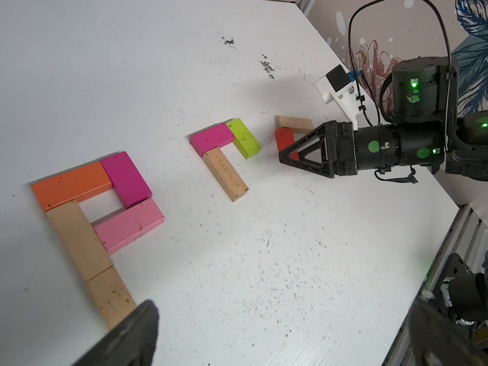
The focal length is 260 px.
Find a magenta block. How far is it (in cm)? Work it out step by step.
Pixel: (125, 179)
Edges: (112, 156), (139, 202)
Span in pixels = √((139 − 112)² + (202 − 156)²) = 53 px
Actual span ≈ 6.2 cm
Distance = focal length × actual span ÷ span in pixels = 260 × 6.2 ÷ 53 = 30.4 cm
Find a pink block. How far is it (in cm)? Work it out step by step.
Pixel: (130, 224)
Edges: (122, 211), (138, 237)
Span in pixels = √((138 − 122)² + (237 − 211)²) = 31 px
Actual span ≈ 3.1 cm
Distance = focal length × actual span ÷ span in pixels = 260 × 3.1 ÷ 31 = 26.0 cm
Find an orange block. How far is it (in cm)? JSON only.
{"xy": [73, 185], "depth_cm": 26.1}
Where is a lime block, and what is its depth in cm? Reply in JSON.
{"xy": [243, 137], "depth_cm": 40.0}
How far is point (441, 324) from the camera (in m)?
0.079
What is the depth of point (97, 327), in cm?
22.9
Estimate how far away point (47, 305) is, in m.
0.222
